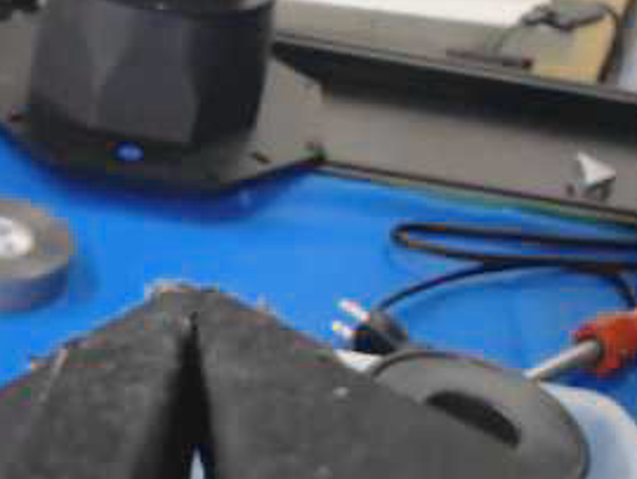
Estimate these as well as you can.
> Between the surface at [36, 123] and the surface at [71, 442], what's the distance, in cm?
About 71.3 cm apart.
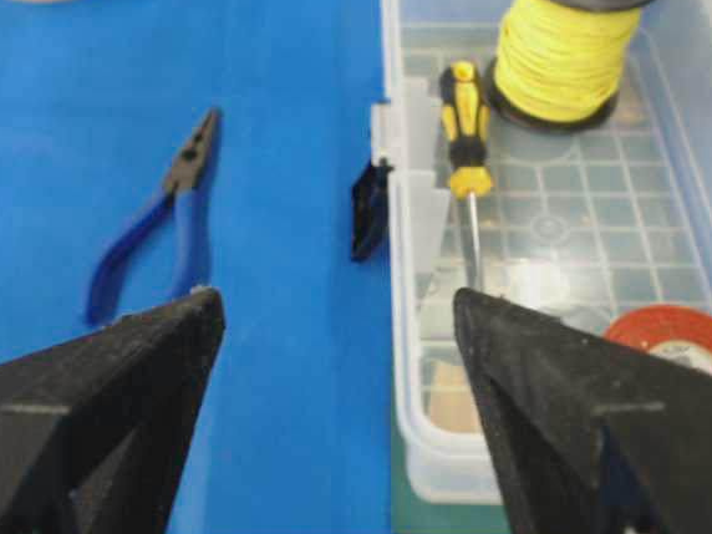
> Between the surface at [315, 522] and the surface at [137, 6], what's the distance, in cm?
About 37.1 cm apart.
